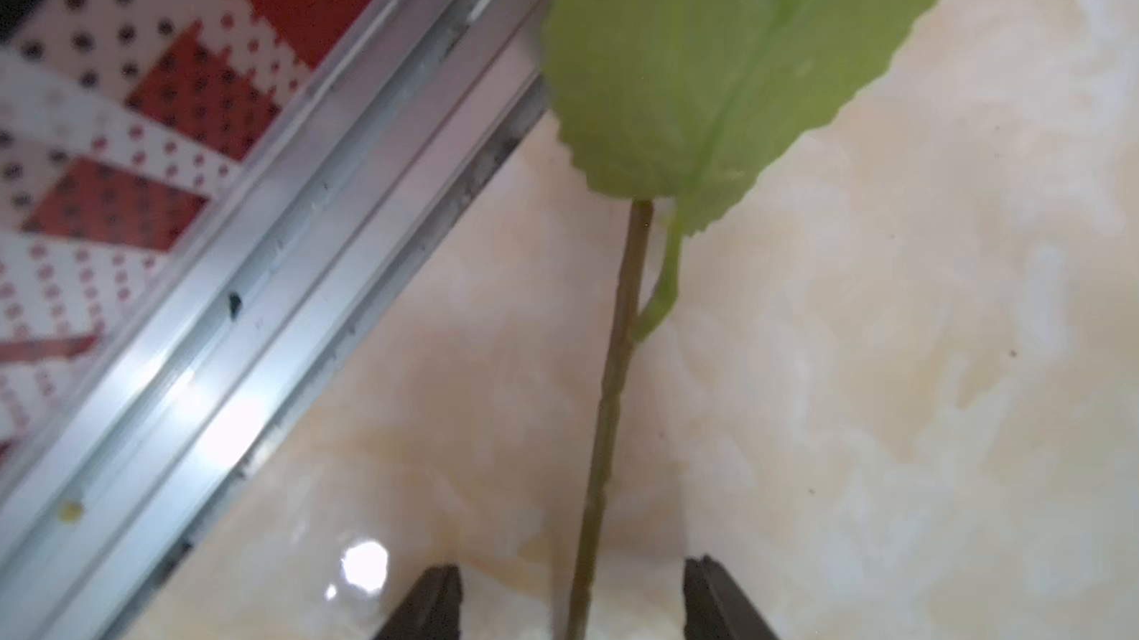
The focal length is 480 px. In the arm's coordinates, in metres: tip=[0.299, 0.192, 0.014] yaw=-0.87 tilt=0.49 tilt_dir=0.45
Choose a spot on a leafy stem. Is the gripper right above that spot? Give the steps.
Leafy stem: pixel (574, 596)
Spot straight below the gripper: (567, 570)
Gap right in the image ≈ 0.001 m
Gap up in the image ≈ -0.005 m
Image right, in the arm's axes = (cos(yaw), sin(yaw)) = (cos(-0.87), sin(-0.87)) = (0.645, -0.764)
Image up, in the arm's axes = (-sin(yaw), cos(yaw)) = (0.764, 0.645)
Move = gap right · image right + gap up · image up = 0.001 · (0.645, -0.764) + (-0.005) · (0.764, 0.645) = (-0.003, -0.004) m
New position = tip + move = (0.299, 0.192) + (-0.003, -0.004) = (0.296, 0.188) m
Distance to move = √((-0.003)² + (-0.004)²) = 0.005 m
Lined up (within 0.02 m)? 0.005 < 0.02, so yes
